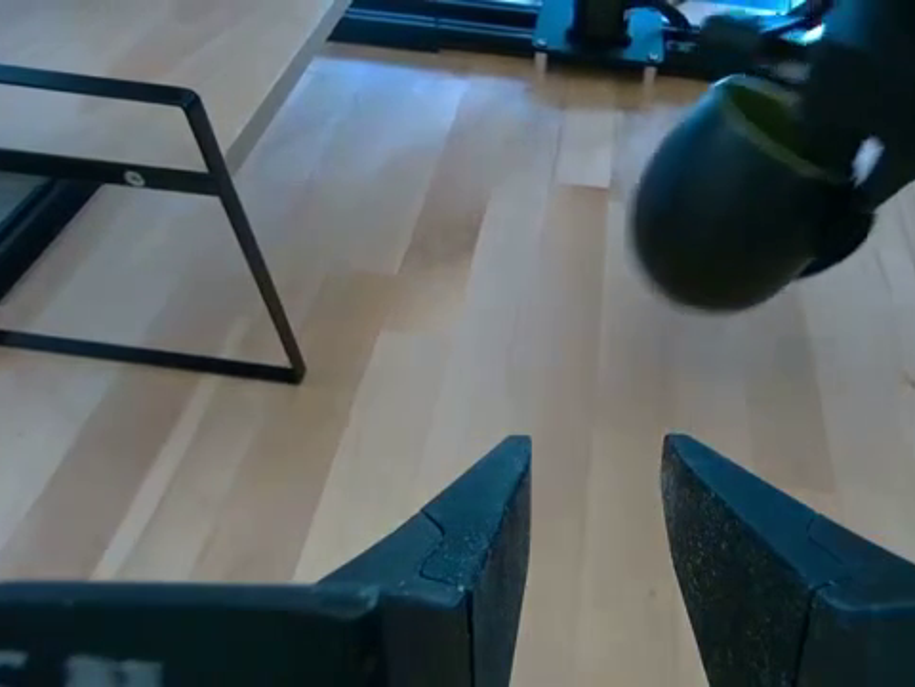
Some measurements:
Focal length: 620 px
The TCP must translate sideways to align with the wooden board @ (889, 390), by 0.217 m right.
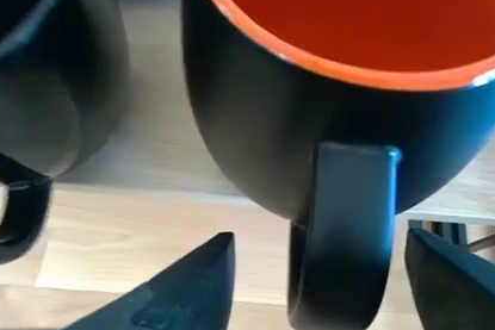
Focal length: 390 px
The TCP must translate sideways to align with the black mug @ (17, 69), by 0.077 m left.
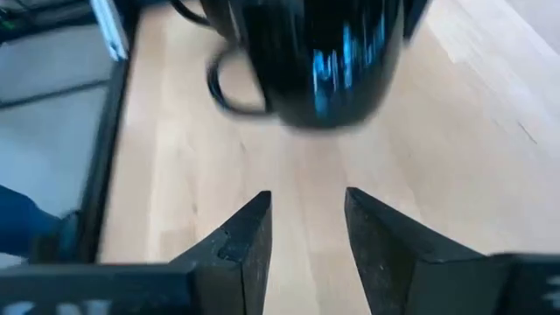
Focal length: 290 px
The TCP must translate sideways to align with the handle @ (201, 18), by 0.103 m left.
